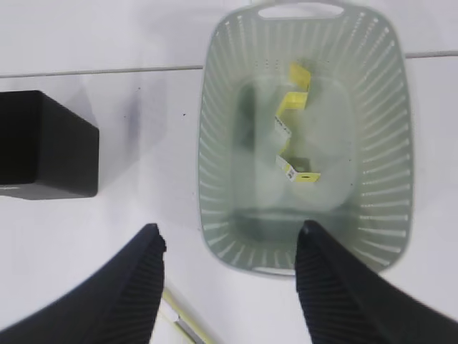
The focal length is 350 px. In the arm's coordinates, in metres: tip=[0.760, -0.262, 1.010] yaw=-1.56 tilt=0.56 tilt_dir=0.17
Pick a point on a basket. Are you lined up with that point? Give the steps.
Basket: at (222, 107)
Going straight down, the gripper lands at: (245, 213)
Offset right in the image ≈ -0.020 m
Offset up in the image ≈ 0.100 m
Image right, in the arm's axes = (cos(yaw), sin(yaw)) = (cos(-1.56), sin(-1.56)) = (0.011, -1.000)
Image up, in the arm's axes = (-sin(yaw), cos(yaw)) = (1.000, 0.011)
Move = offset right · image right + offset up · image up = -0.020 · (0.011, -1.000) + 0.100 · (1.000, 0.011) = (0.100, 0.021) m
Goal = tip + move = (0.760, -0.262) + (0.100, 0.021) = (0.860, -0.241) m
Length of the move = √(0.100² + 0.021²) = 0.102 m
Lined up (within 0.02 m)? 0.102 ≥ 0.02, so no
